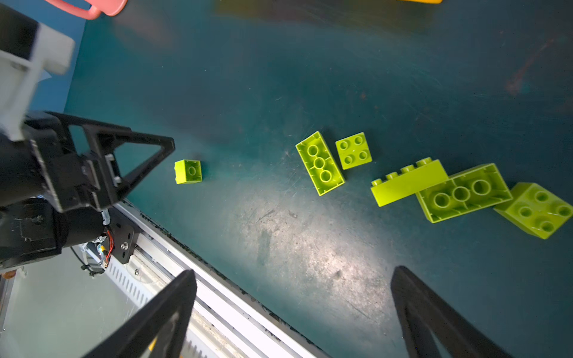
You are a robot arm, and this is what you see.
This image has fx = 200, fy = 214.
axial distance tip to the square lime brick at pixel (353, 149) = 15.2 cm
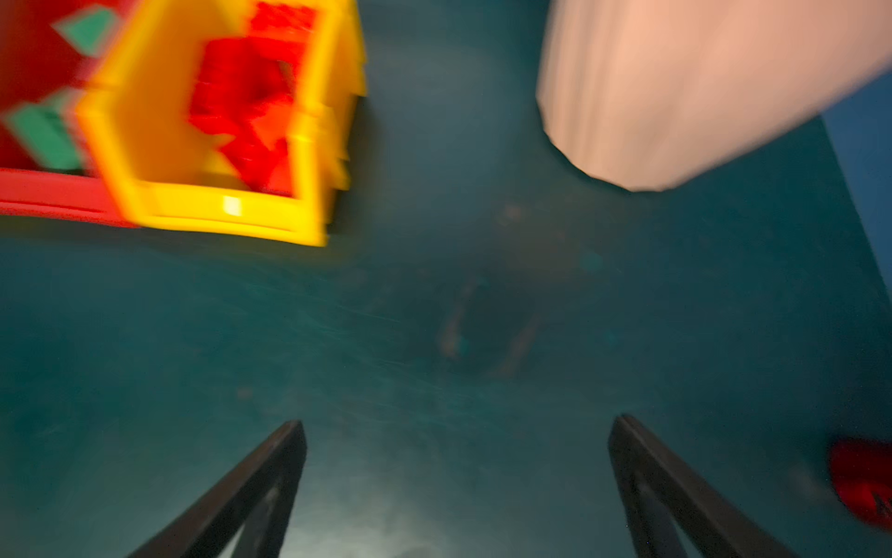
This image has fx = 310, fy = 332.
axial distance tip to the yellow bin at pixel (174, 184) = 13.4 cm
